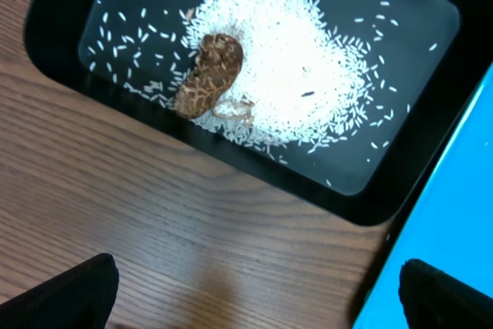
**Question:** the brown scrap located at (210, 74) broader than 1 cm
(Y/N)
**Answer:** Y

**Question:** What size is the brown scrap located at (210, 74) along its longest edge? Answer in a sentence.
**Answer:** The length of the brown scrap located at (210, 74) is about 6.2 cm.

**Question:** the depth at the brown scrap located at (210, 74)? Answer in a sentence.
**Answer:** In camera coordinates, the brown scrap located at (210, 74) has a depth of 19.8 cm.

